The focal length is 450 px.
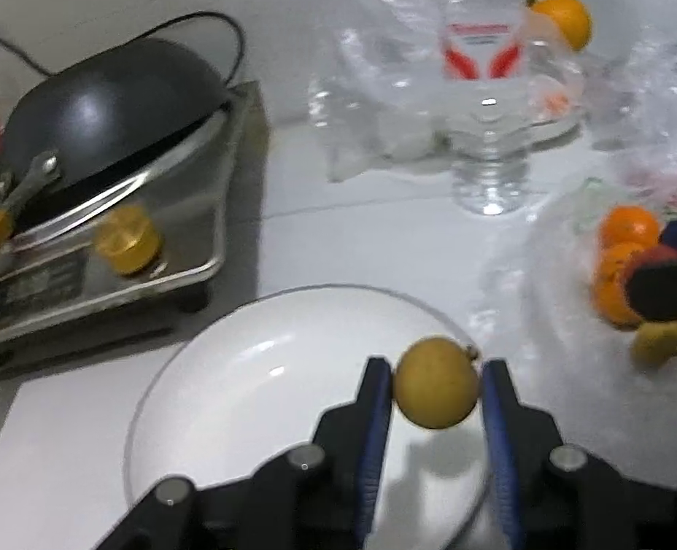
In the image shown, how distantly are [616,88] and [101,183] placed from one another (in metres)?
0.454

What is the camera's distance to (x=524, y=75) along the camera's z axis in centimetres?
27.0

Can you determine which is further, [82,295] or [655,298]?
[82,295]

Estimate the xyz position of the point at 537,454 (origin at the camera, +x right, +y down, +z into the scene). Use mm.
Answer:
(38, 36, 77)

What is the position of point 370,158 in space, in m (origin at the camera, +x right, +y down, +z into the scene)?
(0.030, -0.116, 0.436)

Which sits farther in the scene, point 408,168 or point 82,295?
point 408,168

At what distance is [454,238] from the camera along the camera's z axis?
12.69 inches

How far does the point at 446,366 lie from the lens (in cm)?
11.0

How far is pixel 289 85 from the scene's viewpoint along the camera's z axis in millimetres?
609

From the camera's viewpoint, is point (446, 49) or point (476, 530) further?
point (446, 49)

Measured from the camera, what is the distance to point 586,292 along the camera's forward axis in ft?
0.775

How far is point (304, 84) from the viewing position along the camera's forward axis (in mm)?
609

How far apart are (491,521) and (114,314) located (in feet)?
0.913

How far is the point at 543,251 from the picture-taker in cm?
24.0

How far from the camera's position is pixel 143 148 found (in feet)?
1.180

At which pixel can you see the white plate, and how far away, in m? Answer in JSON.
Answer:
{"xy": [203, 417], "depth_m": 0.225}

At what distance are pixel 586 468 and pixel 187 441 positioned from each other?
7.78 inches

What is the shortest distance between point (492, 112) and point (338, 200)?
0.543ft
